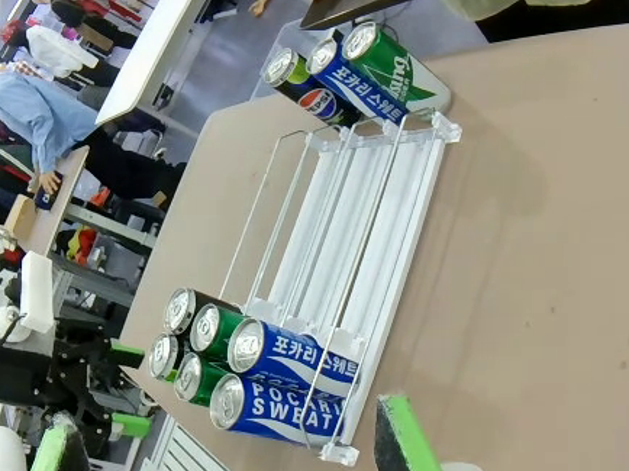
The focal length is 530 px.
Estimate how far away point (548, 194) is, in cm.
43.1
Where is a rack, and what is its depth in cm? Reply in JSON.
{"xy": [329, 280], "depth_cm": 62.2}
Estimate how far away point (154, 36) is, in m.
2.035
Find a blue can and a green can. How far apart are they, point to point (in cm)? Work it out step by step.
Blue can: pixel (329, 67), depth ≈ 55.5 cm
Green can: pixel (216, 323), depth ≈ 52.9 cm
Offset across the image ≈ 30.5 cm
Depth offset = 55.5 − 52.9 = 2.6 cm
Distance = √(offset across the image² + depth offset²) = √(30.5² + 2.6²) = 30.6 cm
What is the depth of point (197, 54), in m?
4.372
